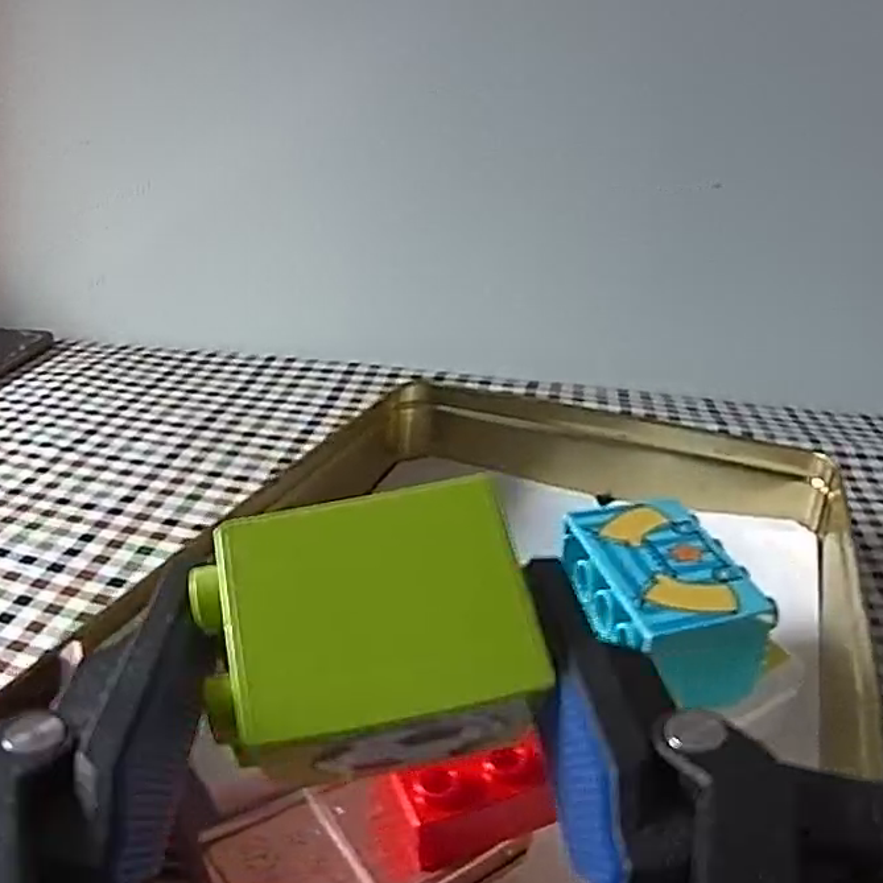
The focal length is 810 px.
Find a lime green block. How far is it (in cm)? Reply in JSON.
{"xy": [382, 615], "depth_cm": 10.9}
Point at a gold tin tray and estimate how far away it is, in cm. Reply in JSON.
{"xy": [825, 491], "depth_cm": 28.6}
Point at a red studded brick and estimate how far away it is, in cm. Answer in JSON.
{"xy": [474, 807], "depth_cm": 15.1}
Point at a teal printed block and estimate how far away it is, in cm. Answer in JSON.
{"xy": [672, 595], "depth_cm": 18.4}
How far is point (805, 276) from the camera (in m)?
0.463
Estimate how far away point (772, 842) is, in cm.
6.2
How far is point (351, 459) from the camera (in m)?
0.320
